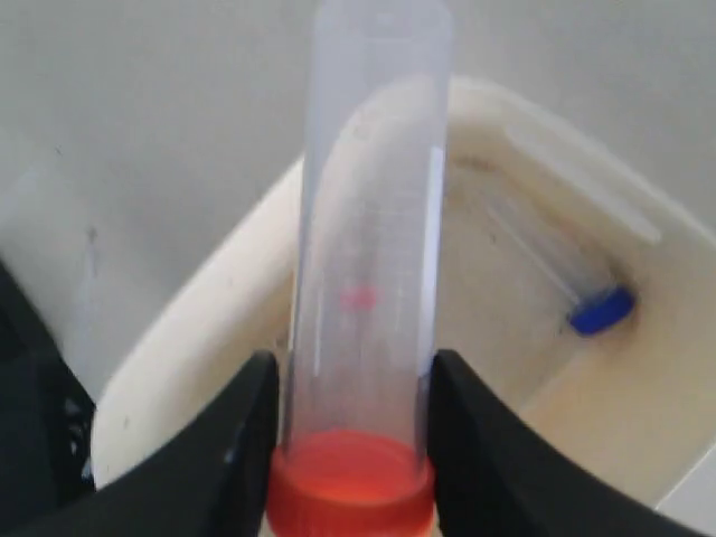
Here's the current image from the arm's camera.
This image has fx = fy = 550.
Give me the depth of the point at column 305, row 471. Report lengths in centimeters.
About 9.0 cm.
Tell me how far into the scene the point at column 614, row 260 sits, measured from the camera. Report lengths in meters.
That's 0.308 m.
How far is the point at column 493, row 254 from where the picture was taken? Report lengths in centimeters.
33.9 cm or so.
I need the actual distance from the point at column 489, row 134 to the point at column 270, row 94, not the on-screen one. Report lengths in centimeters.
About 19.8 cm apart.
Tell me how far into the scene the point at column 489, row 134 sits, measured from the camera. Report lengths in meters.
0.236 m.
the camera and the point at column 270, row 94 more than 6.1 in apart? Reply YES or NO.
YES
